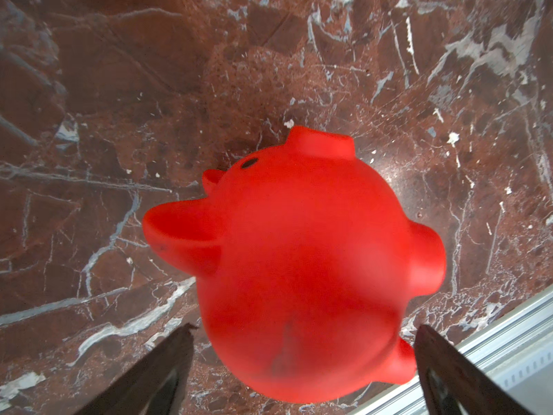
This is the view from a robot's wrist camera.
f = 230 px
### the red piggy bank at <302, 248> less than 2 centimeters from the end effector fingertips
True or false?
false

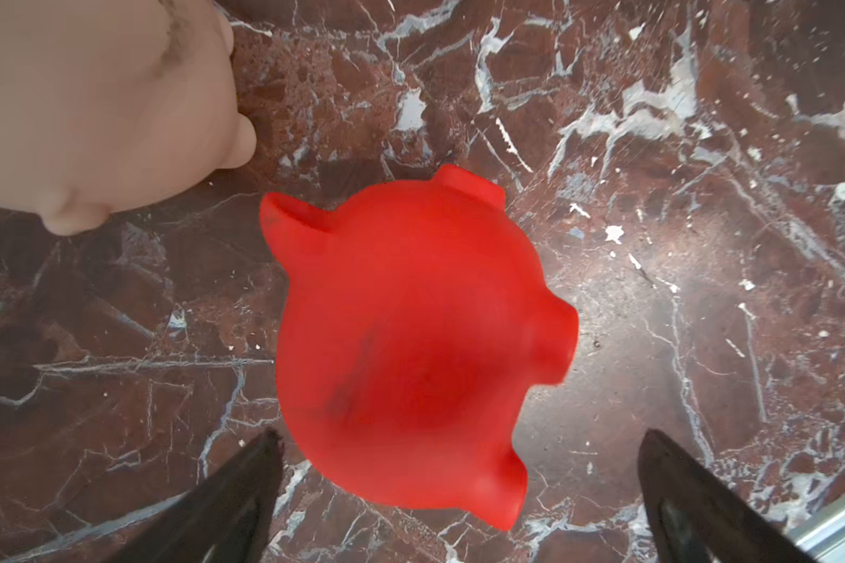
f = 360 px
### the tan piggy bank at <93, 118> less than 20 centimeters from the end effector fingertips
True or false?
true

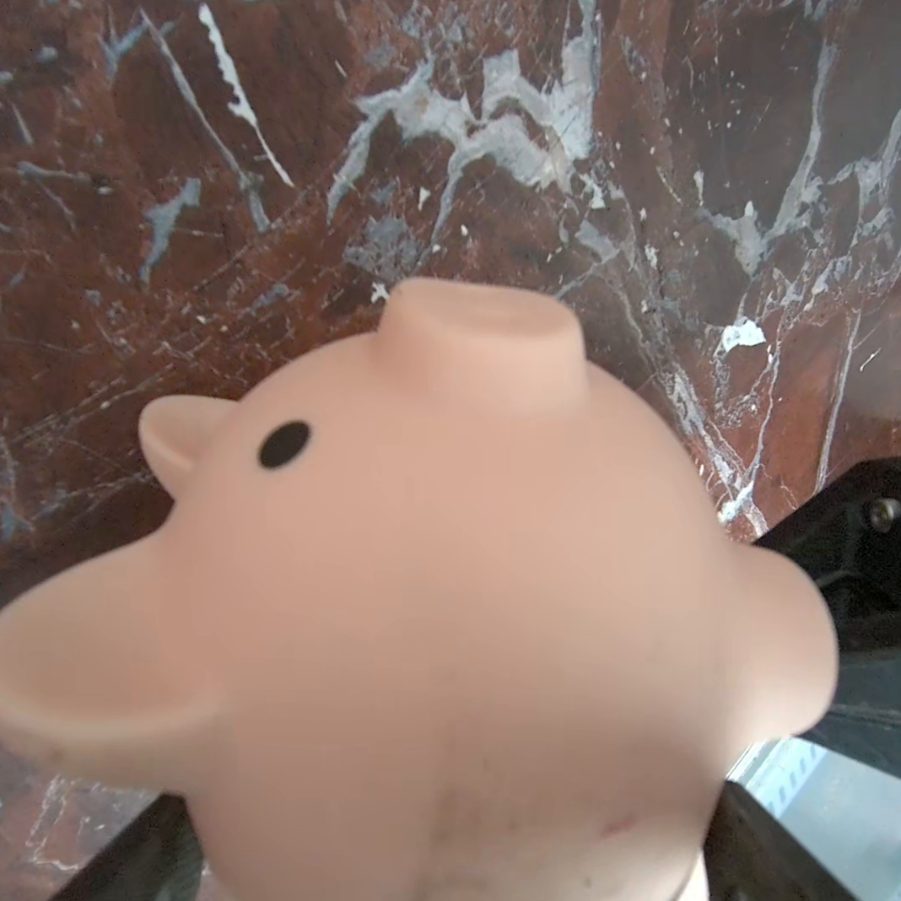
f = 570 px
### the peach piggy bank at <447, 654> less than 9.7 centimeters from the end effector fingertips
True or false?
true

